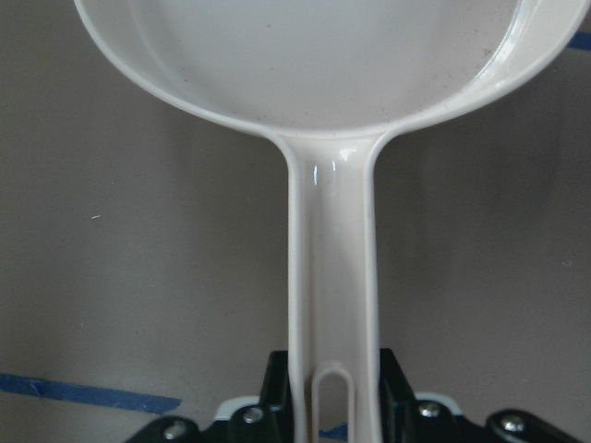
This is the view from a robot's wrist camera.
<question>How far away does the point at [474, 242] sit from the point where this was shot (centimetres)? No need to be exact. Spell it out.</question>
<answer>twenty-four centimetres</answer>
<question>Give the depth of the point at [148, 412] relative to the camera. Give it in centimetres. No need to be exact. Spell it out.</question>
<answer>twenty-four centimetres</answer>
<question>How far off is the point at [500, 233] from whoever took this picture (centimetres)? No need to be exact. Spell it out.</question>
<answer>twenty-four centimetres</answer>
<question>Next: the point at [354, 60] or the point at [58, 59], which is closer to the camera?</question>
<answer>the point at [354, 60]</answer>
